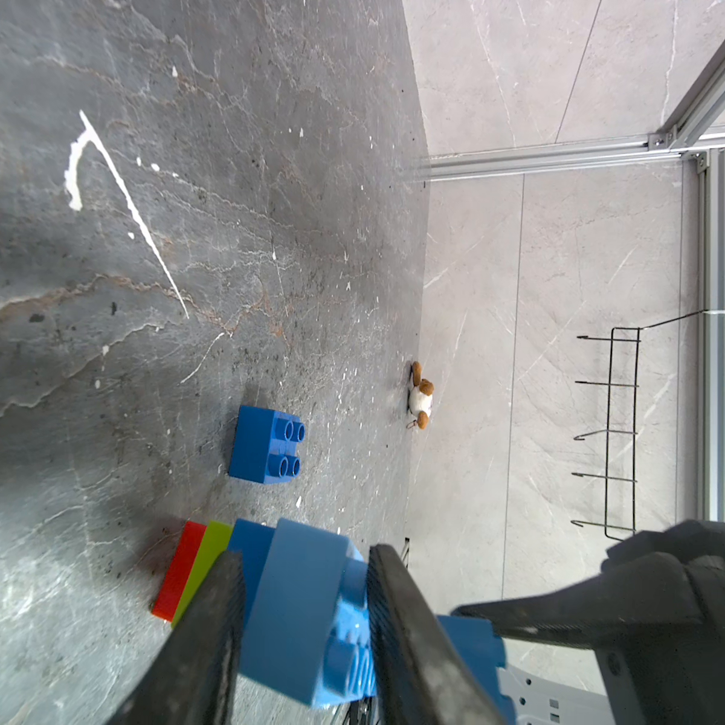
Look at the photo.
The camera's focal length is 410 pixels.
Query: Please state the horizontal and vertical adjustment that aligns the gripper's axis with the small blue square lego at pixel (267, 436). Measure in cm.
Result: 1.7 cm left, 3.2 cm down
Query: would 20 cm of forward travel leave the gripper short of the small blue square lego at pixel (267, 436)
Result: no
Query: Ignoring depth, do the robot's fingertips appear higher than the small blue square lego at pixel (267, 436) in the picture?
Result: no
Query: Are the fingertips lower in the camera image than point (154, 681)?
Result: no
